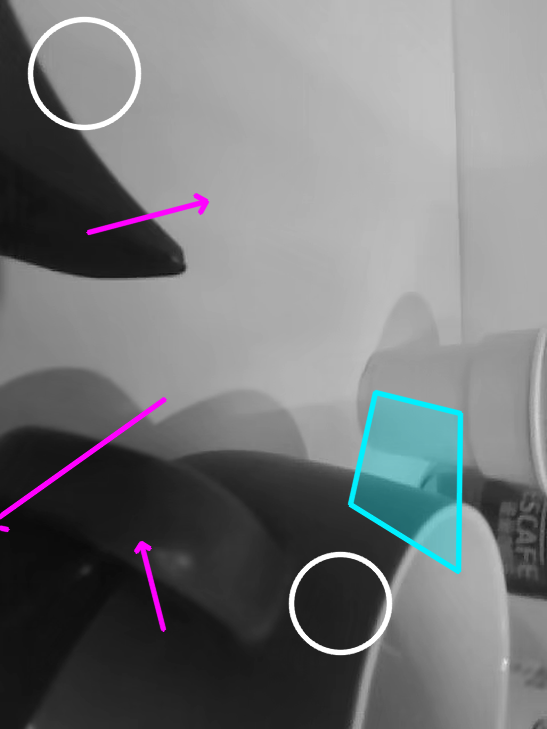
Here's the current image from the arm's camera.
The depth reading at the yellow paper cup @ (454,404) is 8.6 in.
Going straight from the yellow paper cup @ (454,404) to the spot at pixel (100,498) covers 6.3 in.
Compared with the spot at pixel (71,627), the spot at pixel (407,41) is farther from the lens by 8.6 in.
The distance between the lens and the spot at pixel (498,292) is 13.7 in.
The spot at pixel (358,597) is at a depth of 3.7 in.
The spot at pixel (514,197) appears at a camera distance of 13.2 in.
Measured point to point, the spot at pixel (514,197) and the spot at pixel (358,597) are 12.0 in apart.
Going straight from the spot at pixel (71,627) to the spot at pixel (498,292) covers 12.7 in.
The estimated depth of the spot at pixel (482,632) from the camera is 5.9 in.
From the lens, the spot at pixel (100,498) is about 3.3 in away.
